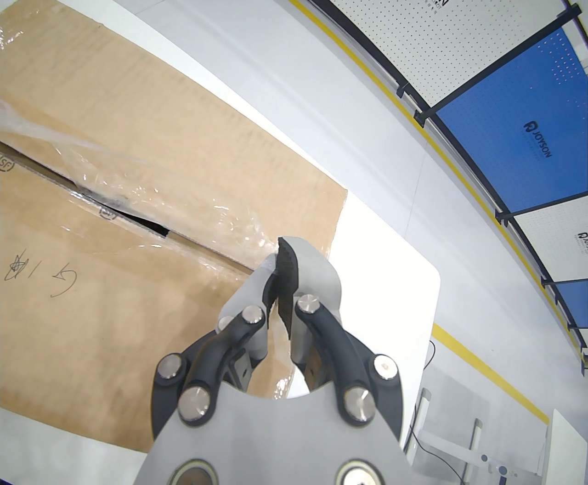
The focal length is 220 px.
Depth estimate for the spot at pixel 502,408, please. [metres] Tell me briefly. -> Somewhere near 1.7 m.
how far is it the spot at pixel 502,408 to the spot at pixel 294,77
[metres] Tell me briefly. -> About 3.0 m, straight-line.
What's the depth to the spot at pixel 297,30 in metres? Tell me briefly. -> Approximately 1.5 m.
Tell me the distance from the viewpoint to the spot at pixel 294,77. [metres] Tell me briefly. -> 1.3 m or so.
